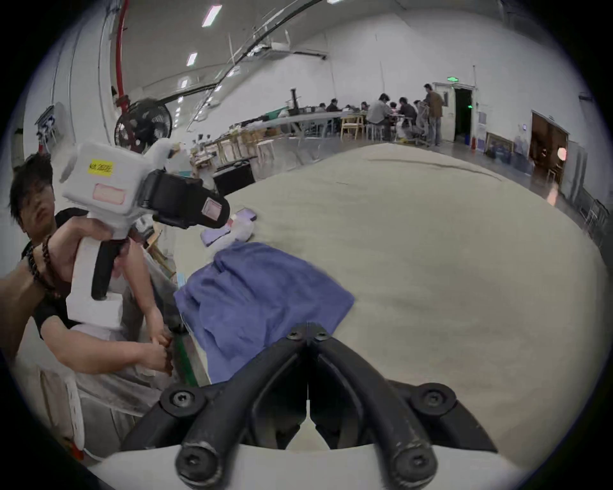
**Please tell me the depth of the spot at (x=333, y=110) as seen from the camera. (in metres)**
4.504 m

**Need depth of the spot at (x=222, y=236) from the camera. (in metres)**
0.414 m

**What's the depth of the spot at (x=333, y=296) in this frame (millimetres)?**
257 mm

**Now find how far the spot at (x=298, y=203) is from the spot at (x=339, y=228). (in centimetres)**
18.3 cm

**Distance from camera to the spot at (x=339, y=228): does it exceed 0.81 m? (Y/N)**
N

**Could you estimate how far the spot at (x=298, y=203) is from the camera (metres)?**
0.525 m

